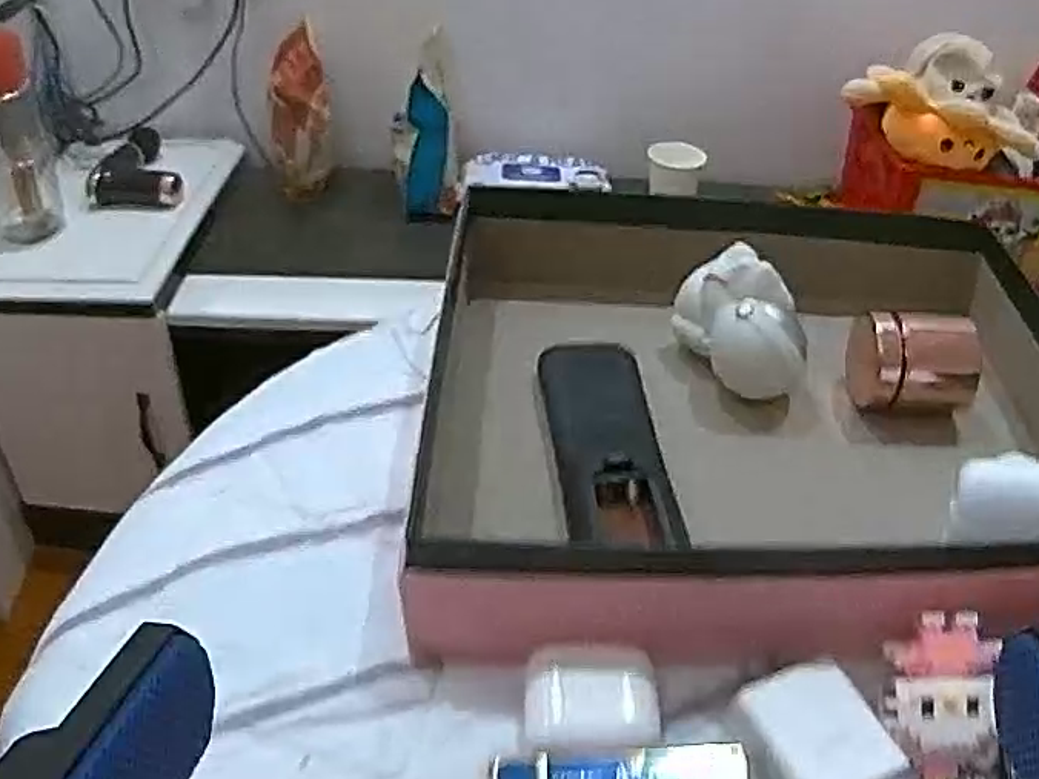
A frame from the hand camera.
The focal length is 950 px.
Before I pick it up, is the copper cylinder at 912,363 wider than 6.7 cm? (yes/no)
No.
